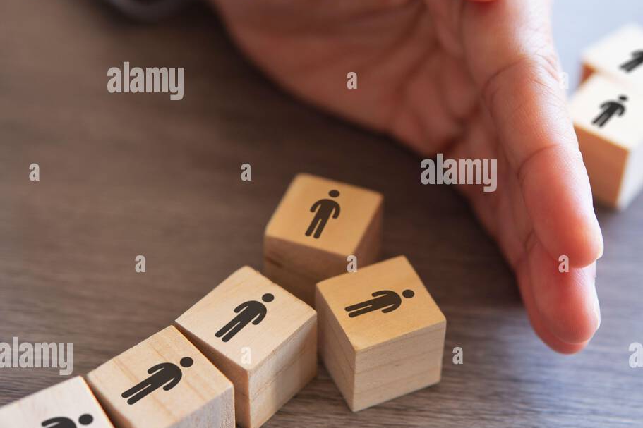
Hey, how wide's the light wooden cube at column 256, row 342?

0.022 metres

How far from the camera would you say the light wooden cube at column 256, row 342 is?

0.253 metres

